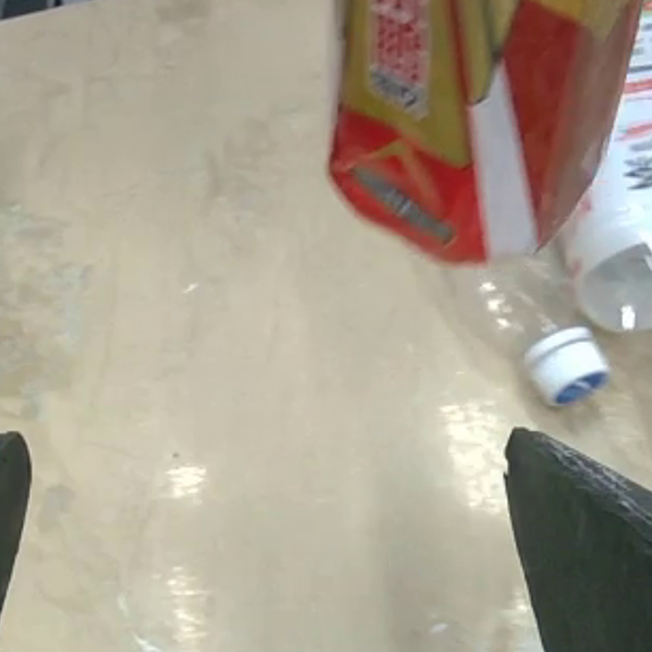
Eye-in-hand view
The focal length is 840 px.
If the white cap at (565, 364) were dragged vertically to the bottom of the photo, would the bottom-right quarter contain it?
yes

For the white cap at (565, 364) to come early in a sideways sweep across the picture, which side should the sweep start on, right or left?
right

